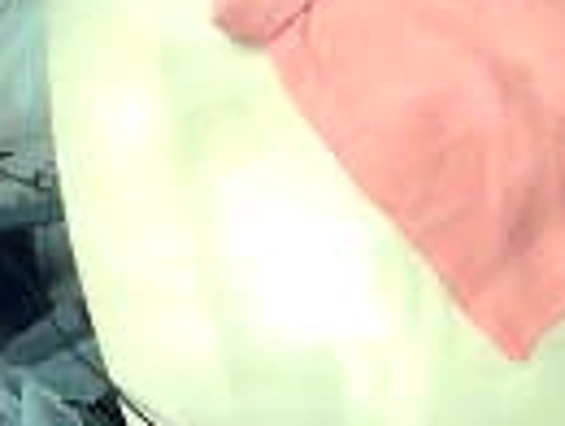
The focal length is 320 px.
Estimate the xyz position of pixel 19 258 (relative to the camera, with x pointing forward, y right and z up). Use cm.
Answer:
(145.6, -143.5, -18.7)

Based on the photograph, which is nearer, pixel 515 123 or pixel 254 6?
pixel 515 123

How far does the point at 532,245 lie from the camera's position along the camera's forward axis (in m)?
0.185

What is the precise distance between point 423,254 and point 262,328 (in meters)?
0.139

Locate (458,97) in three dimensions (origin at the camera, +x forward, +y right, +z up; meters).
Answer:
(0.198, 0.114, 0.080)

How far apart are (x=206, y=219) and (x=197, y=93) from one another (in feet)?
0.342

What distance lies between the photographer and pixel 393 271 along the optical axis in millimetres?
217

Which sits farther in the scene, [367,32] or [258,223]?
[258,223]

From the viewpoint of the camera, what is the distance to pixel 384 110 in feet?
0.702

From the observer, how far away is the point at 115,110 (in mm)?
293

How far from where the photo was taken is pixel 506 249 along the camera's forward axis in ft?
0.627

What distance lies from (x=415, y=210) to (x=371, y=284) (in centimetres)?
6.0

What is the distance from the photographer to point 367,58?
21.0 centimetres

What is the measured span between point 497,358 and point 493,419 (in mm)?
56

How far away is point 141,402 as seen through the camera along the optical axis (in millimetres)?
317

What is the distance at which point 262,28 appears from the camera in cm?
22.1

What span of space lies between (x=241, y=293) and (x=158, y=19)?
0.848 ft

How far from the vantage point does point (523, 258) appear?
18.7 cm

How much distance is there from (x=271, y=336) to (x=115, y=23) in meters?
0.340

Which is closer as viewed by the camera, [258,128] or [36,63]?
[258,128]

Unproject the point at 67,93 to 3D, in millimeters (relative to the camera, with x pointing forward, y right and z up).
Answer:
(319, -236, 143)
